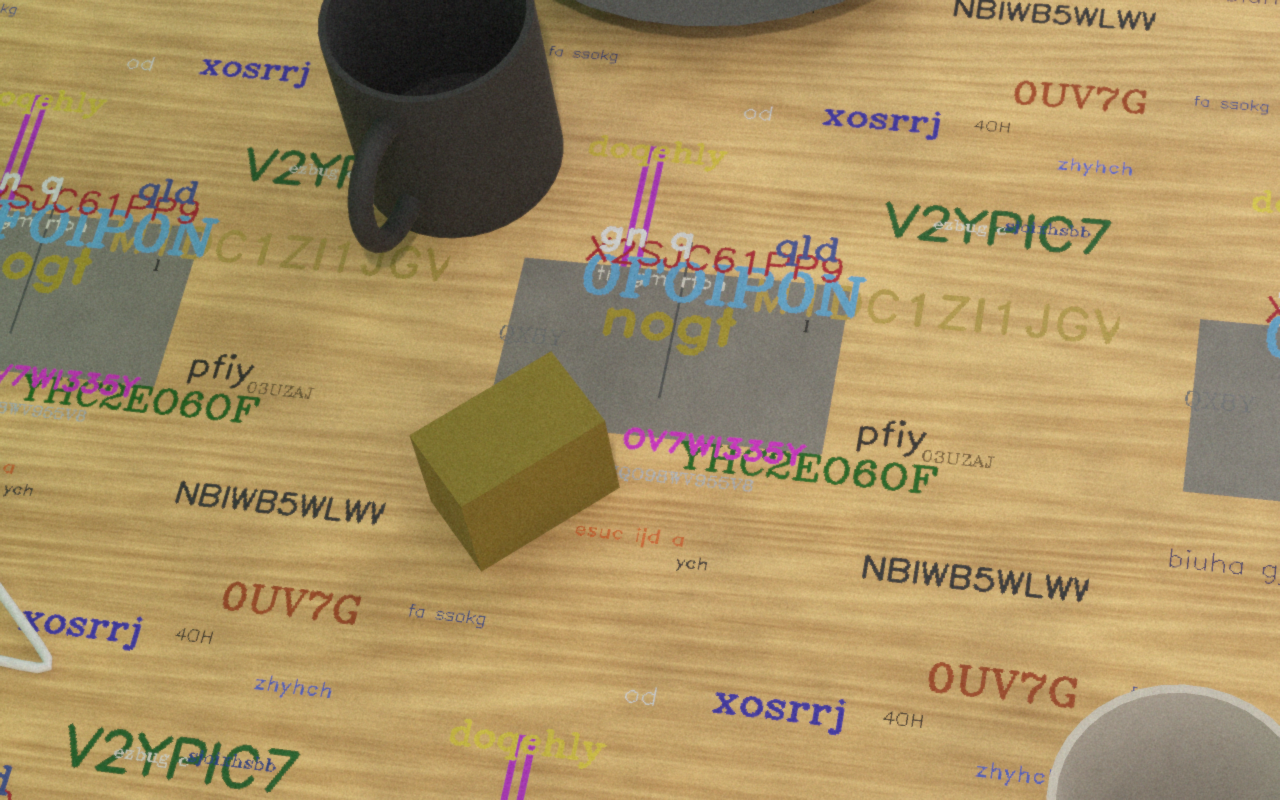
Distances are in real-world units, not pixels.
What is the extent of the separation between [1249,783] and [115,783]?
1.336 ft

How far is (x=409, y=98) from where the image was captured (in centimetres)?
112.4

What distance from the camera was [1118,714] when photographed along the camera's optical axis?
3.174 feet

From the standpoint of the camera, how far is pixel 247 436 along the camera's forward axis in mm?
1157

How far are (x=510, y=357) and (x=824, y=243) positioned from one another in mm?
133

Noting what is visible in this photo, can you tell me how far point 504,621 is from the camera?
1101 millimetres

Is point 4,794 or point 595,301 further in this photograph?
point 595,301

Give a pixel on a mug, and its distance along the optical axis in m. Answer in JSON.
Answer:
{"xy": [449, 137], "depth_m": 1.142}

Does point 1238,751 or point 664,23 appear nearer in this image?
point 1238,751

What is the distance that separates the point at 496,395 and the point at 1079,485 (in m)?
0.220

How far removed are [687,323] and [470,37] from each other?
0.517 feet

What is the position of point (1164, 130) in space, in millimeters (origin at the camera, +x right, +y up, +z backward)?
(211, 108, -1189)

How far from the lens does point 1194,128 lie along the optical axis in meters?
1.188

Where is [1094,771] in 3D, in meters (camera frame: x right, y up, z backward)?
(0.151, -0.123, -0.981)

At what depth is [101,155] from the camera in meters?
1.240

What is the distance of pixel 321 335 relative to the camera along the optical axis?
1.179 m

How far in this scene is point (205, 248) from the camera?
3.965 ft

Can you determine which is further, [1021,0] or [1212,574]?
[1021,0]
